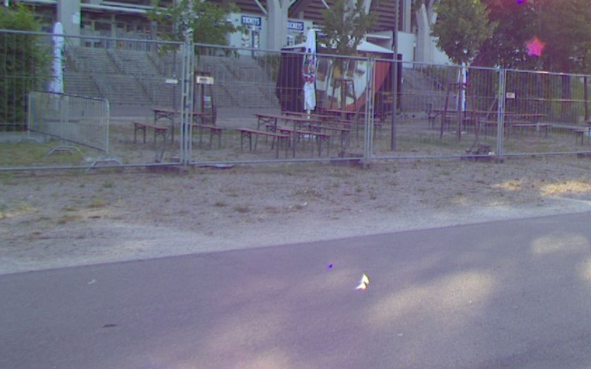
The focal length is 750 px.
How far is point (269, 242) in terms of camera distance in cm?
698

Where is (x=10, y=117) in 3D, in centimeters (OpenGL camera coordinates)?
(-575, 137, -1665)

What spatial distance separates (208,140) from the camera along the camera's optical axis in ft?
59.8

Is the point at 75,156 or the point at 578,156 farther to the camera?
the point at 578,156

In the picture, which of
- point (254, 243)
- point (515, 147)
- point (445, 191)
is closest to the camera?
point (254, 243)

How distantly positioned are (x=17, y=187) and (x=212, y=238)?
3.89 metres

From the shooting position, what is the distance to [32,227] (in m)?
7.54

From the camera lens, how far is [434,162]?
1464 centimetres

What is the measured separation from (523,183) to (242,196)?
4.90 meters

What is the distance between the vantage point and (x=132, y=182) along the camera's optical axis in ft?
35.4

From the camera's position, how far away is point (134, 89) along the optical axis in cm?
4508

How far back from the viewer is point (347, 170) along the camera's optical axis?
1252cm

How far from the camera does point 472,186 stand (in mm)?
11293

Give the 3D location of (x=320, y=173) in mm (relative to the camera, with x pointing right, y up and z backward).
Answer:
(448, 180, -12398)

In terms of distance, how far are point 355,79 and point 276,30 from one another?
30.8 metres

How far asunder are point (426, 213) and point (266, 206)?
1.86 metres

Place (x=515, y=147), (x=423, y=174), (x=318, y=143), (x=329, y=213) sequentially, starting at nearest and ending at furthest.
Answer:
(x=329, y=213) < (x=423, y=174) < (x=318, y=143) < (x=515, y=147)

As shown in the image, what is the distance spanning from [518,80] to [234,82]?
22.1m

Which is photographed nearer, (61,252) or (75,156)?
(61,252)

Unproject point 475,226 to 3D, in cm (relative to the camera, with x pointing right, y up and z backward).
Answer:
(194, -45, -795)

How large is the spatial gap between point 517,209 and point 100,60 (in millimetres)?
43393

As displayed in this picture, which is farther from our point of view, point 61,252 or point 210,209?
point 210,209

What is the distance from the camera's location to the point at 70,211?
832 cm
